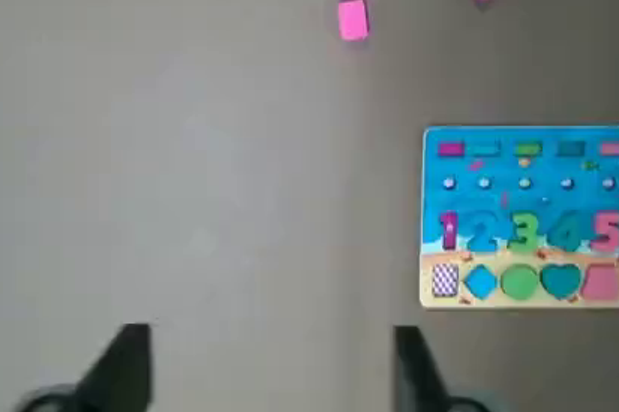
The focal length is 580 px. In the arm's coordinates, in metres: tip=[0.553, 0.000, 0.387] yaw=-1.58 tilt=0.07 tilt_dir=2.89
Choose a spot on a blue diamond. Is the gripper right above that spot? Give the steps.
Blue diamond: pixel (480, 280)
Spot straight below the gripper: (309, 133)
Offset right in the image ≈ 0.162 m
Offset up in the image ≈ -0.142 m
Image right, in the arm's axes = (cos(yaw), sin(yaw)) = (cos(-1.58), sin(-1.58)) = (-0.009, -1.000)
Image up, in the arm's axes = (-sin(yaw), cos(yaw)) = (1.000, -0.009)
Move = offset right × image right + offset up × image up = 0.162 × (-0.009, -1.000) + (-0.142) × (1.000, -0.009) = (-0.143, -0.161) m
New position = tip + move = (0.553, 0.000) + (-0.143, -0.161) = (0.410, -0.161) m
Length of the move = √((-0.143)² + (-0.161)²) = 0.215 m
Lined up (within 0.02 m)? 0.215 ≥ 0.02, so no
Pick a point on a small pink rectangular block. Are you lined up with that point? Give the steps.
Small pink rectangular block: pixel (354, 15)
Spot straight below the gripper: (309, 133)
Offset right in the image ≈ 0.040 m
Offset up in the image ≈ 0.105 m
Image right, in the arm's axes = (cos(yaw), sin(yaw)) = (cos(-1.58), sin(-1.58)) = (-0.009, -1.000)
Image up, in the arm's axes = (-sin(yaw), cos(yaw)) = (1.000, -0.009)
Move = offset right × image right + offset up × image up = 0.040 × (-0.009, -1.000) + 0.105 × (1.000, -0.009) = (0.105, -0.041) m
New position = tip + move = (0.553, 0.000) + (0.105, -0.041) = (0.658, -0.041) m
Length of the move = √(0.105² + (-0.041)²) = 0.113 m
Lined up (within 0.02 m)? 0.113 ≥ 0.02, so no
